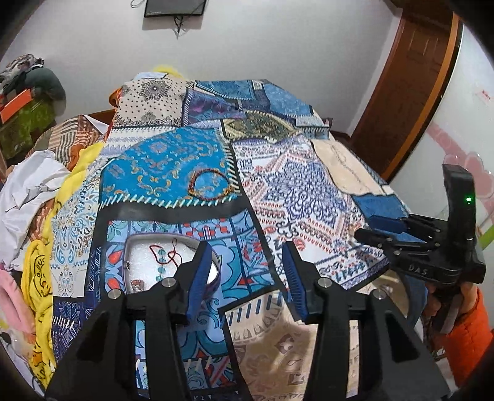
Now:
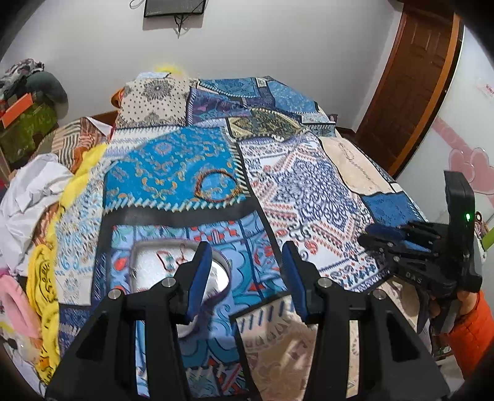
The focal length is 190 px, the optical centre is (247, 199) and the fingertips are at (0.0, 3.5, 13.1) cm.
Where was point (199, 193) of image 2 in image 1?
[192, 191]
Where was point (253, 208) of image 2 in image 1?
[244, 206]
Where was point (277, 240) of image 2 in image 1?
[266, 236]
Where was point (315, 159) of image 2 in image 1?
[306, 160]
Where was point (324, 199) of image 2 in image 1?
[313, 197]
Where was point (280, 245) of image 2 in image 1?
[269, 242]
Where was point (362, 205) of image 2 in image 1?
[353, 203]
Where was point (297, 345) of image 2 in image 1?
[284, 338]
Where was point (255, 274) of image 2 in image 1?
[244, 268]
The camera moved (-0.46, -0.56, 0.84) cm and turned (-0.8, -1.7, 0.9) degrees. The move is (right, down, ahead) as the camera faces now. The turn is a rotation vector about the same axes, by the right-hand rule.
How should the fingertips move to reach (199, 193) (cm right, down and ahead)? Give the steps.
Same point in image 1: (192, 191)
Lens distortion: small
Without the rotation = (192, 191) rotated by (0.8, 1.7, -0.9) degrees = (198, 189)
Parallax in y = 189 - 193 = -4 px, too small to triangulate
Depth by eye: about 26.5 cm
Right of the camera: about -6.9 cm
Down from the camera: about -0.8 cm
Offset = (right, down, depth) - fingertips = (-6.9, -0.8, 26.5) - (0.0, 3.5, 13.1) = (-6.9, -4.3, 13.4) cm
Between the fingers? no
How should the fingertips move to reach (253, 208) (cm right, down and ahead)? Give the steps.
Same point in image 1: (244, 206)
Lens distortion: small
Without the rotation = (244, 206) rotated by (0.8, 1.7, -0.9) degrees = (250, 203)
Parallax in y = 203 - 208 = -5 px, too small to triangulate
Depth by eye: about 25.0 cm
Right of the camera = (x - centre x) * depth / focal length = (253 - 247) * 25.0 / 190 = 0.8 cm
Down from the camera = (y - centre y) * depth / focal length = (208 - 199) * 25.0 / 190 = 1.2 cm
Offset = (right, down, depth) - fingertips = (0.8, 1.2, 25.0) - (0.0, 3.5, 13.1) = (0.8, -2.3, 11.9) cm
Between the fingers? no
